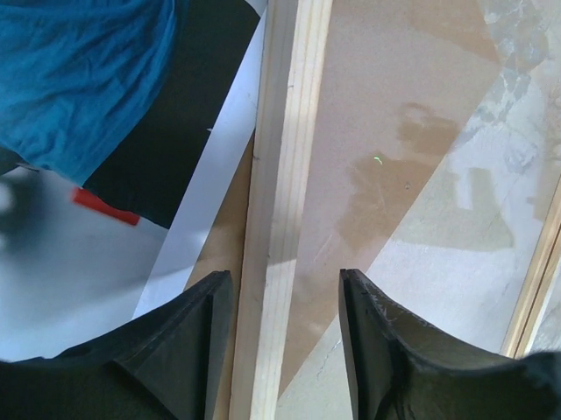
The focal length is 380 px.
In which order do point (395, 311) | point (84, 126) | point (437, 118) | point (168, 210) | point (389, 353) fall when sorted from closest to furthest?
point (389, 353) → point (395, 311) → point (84, 126) → point (168, 210) → point (437, 118)

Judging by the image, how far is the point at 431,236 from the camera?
248mm

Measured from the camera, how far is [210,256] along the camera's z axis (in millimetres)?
163

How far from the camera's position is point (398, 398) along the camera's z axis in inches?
2.66

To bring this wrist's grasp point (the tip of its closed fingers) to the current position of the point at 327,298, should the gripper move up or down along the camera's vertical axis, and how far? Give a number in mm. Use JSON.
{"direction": "down", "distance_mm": 24}

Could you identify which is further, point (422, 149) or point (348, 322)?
point (422, 149)

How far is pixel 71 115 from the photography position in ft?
0.40

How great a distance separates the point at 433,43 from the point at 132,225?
171 mm

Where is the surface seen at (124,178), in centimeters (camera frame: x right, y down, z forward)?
(-5.5, -1.1, 13.6)

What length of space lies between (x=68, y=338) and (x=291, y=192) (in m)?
0.10

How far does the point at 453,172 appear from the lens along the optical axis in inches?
9.35

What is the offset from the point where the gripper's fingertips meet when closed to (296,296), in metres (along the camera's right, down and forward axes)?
(0.006, 0.019, 0.048)

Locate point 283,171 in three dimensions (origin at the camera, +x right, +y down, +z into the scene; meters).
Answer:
(0.001, -0.015, 0.144)

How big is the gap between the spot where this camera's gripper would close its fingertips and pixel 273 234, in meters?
0.02

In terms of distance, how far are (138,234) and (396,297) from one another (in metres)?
0.17

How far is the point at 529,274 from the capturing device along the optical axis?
1.156 ft

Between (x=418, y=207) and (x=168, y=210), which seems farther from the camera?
(x=418, y=207)

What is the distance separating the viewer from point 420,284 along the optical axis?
0.849 feet

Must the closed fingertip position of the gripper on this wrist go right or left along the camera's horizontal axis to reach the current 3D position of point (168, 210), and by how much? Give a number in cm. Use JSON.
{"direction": "left", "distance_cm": 4.5}

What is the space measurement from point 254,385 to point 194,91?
0.13m

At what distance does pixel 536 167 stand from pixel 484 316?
14.0 centimetres

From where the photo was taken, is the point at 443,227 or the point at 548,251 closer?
the point at 443,227

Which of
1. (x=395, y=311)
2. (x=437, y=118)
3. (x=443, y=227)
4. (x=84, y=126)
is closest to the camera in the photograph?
(x=395, y=311)

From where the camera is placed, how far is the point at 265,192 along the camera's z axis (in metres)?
0.15

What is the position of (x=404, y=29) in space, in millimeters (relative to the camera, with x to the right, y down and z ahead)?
(60, -88, 179)

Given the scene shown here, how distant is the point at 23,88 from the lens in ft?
0.38

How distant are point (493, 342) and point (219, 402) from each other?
0.30 metres
